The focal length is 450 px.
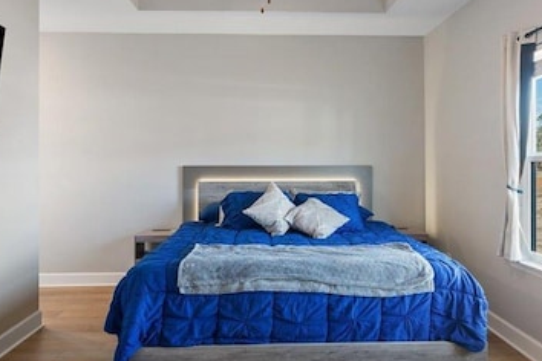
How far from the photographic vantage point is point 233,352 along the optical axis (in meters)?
2.47

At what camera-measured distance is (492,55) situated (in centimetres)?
339

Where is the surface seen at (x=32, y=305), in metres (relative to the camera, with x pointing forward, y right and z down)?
(3.50, -1.84, 0.96)

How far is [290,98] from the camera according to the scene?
15.7ft

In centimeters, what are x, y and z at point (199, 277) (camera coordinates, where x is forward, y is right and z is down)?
(248, -39, 53)

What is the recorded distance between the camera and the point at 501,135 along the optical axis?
3.27 m

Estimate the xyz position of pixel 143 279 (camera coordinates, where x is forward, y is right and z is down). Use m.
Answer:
(2.48, -0.70, 0.54)

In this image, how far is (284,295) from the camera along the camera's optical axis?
8.20 feet

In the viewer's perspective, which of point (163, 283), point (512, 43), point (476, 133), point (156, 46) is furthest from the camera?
point (156, 46)

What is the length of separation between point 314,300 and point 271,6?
2683 mm

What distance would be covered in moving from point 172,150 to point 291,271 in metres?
2.65

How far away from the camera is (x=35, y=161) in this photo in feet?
11.5

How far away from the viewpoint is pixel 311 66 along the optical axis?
4.77 meters

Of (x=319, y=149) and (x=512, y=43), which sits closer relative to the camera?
(x=512, y=43)

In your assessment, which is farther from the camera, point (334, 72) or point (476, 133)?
point (334, 72)

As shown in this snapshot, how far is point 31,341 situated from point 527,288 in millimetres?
3503

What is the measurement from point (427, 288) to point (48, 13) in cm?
394

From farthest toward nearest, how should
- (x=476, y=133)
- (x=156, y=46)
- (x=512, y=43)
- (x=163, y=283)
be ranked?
(x=156, y=46), (x=476, y=133), (x=512, y=43), (x=163, y=283)

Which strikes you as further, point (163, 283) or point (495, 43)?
point (495, 43)

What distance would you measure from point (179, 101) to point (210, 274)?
271cm

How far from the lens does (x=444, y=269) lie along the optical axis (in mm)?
2609

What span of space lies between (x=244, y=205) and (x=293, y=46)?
183 centimetres

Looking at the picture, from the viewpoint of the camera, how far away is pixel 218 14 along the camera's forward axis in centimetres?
411
